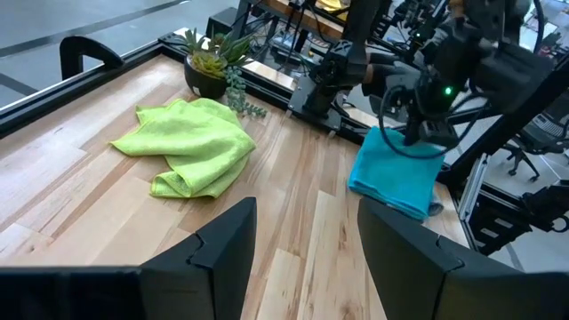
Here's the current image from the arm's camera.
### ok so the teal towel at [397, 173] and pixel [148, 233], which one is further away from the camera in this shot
It would be the teal towel at [397, 173].

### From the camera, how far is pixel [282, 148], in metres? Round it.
Around 0.55 metres.

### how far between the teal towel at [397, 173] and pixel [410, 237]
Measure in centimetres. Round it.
I get 50 centimetres.

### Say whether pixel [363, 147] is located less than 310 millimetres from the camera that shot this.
no

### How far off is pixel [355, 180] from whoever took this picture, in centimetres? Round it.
52 centimetres.

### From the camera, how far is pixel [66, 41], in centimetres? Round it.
48 centimetres from the camera.

